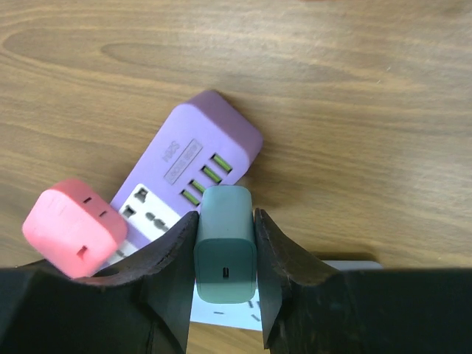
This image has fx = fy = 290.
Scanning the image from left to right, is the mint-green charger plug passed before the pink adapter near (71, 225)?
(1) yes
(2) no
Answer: (2) no
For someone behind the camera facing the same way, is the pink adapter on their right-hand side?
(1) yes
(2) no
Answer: (2) no
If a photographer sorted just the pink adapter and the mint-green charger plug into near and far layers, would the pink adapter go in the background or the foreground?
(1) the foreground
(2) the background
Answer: (2) the background
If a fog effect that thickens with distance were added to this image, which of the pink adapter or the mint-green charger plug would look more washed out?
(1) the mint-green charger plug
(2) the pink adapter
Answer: (2) the pink adapter
